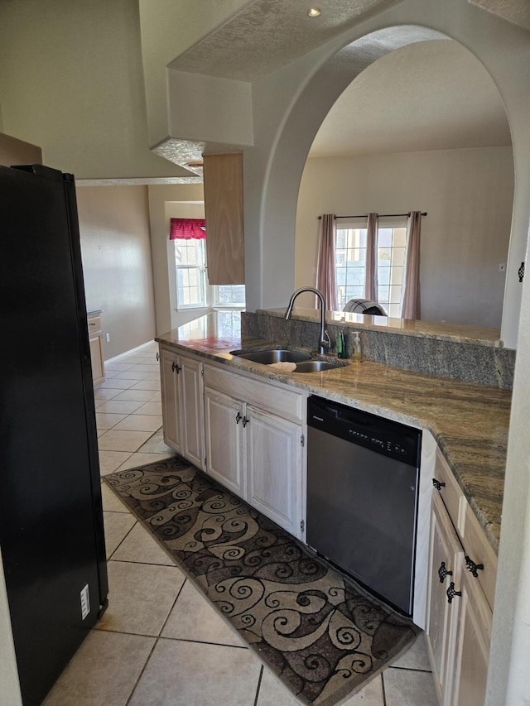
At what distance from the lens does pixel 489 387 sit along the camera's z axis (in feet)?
6.62

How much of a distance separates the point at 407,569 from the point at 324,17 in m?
2.51

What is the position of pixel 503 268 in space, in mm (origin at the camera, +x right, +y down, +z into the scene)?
(3253, -1150, 6312)

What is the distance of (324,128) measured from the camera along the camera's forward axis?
5305 mm

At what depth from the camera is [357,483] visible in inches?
74.9

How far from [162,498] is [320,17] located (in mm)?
2771

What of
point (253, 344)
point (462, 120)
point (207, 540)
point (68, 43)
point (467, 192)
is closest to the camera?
point (207, 540)

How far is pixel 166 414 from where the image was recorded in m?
3.42

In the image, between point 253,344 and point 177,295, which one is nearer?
point 253,344

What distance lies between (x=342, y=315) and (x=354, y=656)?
1.90 metres

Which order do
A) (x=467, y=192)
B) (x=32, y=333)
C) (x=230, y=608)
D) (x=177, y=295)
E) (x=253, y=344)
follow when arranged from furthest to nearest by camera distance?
(x=177, y=295) > (x=467, y=192) > (x=253, y=344) > (x=230, y=608) > (x=32, y=333)

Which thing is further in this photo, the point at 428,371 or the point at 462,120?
the point at 462,120

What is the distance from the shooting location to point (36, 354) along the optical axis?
57.9 inches

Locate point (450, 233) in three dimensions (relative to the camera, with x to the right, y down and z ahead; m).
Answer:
(2.60, -1.67, 6.48)

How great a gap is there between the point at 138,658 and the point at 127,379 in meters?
4.37

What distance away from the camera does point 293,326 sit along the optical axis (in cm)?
312

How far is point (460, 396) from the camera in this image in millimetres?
1907

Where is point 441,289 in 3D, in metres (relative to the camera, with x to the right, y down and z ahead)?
(2.55, -0.92, 6.68)

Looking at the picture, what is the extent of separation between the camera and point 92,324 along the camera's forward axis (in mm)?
5133

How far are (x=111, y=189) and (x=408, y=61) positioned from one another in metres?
4.42

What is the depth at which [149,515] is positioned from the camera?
8.89 ft

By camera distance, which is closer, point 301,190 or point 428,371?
point 428,371

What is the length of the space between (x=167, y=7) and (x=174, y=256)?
549 centimetres
